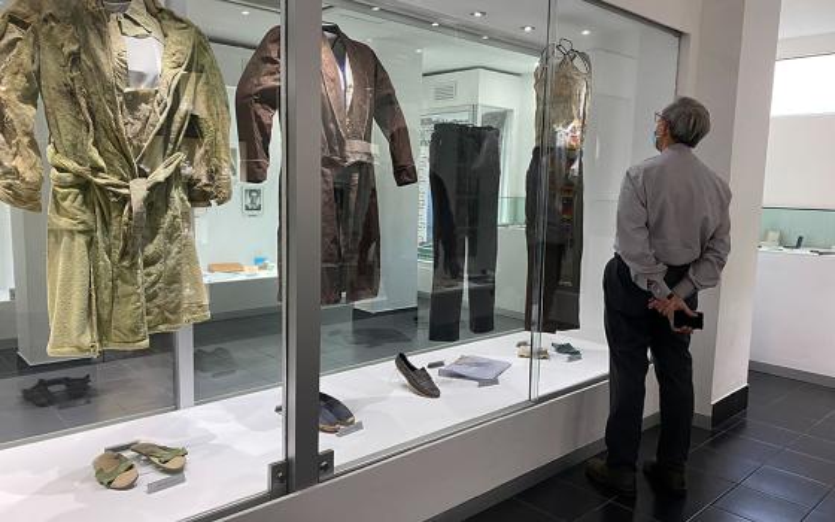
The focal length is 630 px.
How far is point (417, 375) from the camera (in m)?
2.920
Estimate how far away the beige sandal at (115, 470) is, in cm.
196.3
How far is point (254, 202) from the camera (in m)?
2.385
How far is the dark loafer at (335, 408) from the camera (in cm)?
242.0
